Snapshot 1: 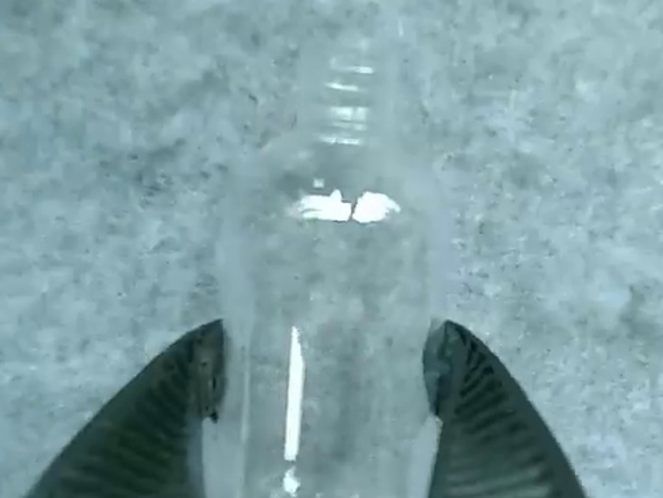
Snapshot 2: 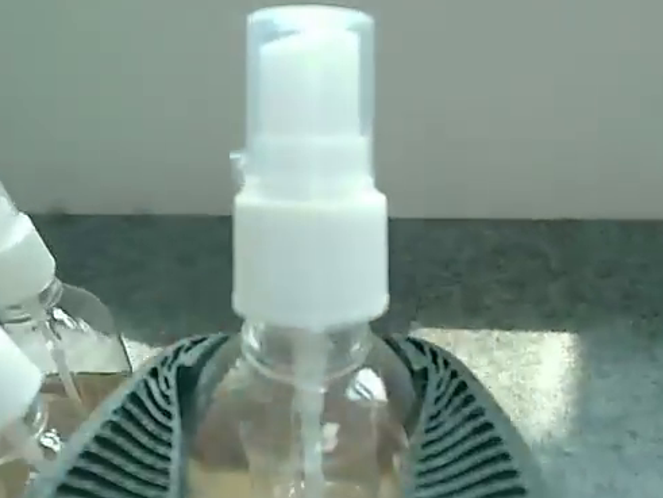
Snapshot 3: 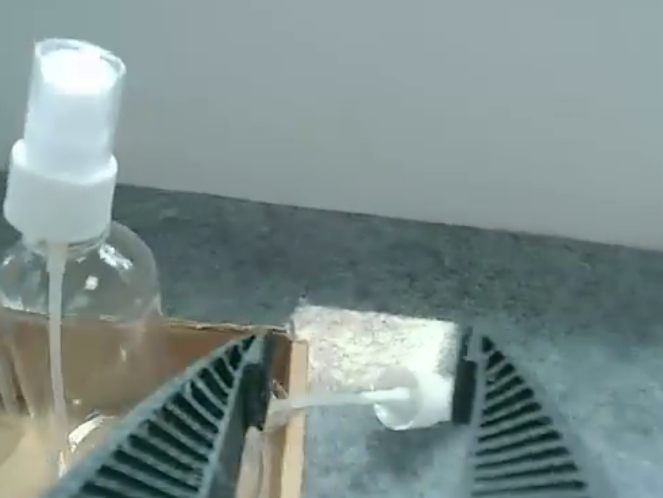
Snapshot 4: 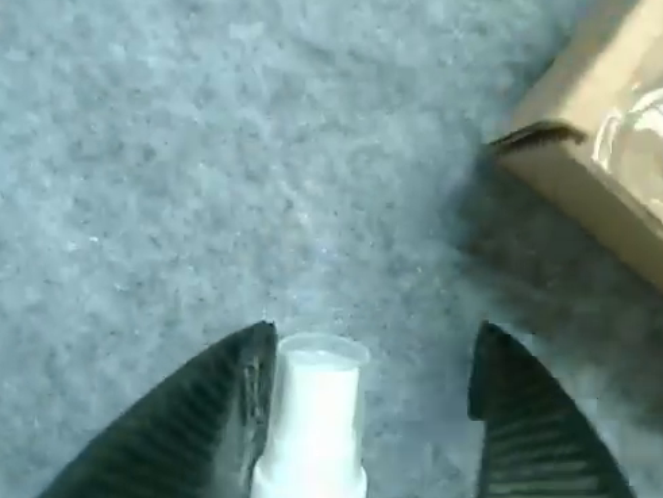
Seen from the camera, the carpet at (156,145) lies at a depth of 125 millimeters.
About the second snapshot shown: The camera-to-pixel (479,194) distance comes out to 369 millimeters.
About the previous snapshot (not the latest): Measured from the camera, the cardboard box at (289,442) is 177 millimeters away.
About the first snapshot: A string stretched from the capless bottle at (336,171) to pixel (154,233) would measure 40 millimeters.
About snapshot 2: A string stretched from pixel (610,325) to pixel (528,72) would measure 137 millimeters.
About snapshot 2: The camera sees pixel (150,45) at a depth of 341 millimeters.
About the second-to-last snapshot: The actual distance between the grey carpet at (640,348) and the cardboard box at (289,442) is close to 201 millimeters.
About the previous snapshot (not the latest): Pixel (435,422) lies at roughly 243 millimeters from the camera.
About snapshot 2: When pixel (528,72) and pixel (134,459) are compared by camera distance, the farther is pixel (528,72).
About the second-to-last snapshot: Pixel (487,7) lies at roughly 310 millimeters from the camera.
